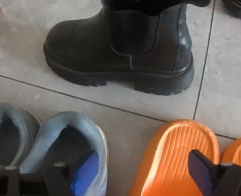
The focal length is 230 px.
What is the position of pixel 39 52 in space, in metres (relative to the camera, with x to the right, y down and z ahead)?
(-0.150, -0.083, 0.397)

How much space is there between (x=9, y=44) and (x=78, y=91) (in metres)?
0.209

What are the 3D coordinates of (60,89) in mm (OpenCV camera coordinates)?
(-95, -14, 352)

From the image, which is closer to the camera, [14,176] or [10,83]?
[14,176]

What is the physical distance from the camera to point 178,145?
0.857 feet

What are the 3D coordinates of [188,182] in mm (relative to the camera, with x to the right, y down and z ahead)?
(75, 95, 237)

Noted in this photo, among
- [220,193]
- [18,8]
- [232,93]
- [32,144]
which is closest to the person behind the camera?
[220,193]

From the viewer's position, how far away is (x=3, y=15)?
480mm

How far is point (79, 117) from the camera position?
0.223 meters

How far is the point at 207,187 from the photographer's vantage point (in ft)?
0.318

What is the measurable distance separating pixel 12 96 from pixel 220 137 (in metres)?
0.333

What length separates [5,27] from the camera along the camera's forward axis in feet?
1.491

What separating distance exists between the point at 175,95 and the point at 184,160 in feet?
0.344

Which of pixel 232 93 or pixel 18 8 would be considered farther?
pixel 18 8

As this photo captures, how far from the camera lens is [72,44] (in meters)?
0.305

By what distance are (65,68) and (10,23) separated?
0.250 metres

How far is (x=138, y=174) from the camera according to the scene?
0.256 meters

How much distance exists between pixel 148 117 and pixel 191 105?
64mm

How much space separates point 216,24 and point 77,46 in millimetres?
257

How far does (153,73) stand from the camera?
0.925 feet

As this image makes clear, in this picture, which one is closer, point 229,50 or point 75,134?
point 75,134

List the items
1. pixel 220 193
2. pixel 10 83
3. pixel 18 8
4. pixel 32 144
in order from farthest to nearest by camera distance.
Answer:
1. pixel 18 8
2. pixel 10 83
3. pixel 32 144
4. pixel 220 193

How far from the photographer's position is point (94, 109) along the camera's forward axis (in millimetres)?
327
